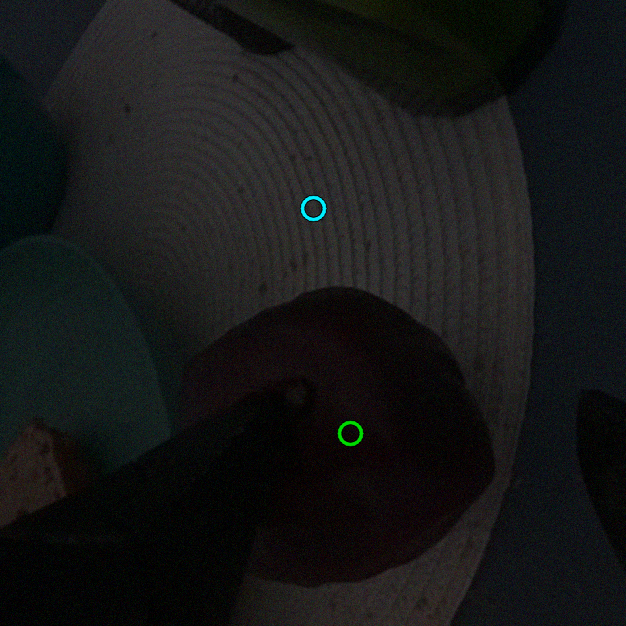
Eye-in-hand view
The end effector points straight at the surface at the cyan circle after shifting 30 millimeters left and 21 millimeters up.
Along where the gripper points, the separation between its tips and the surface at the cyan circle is 106 millimeters.
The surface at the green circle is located 18 millimeters from the end effector's fingertips.
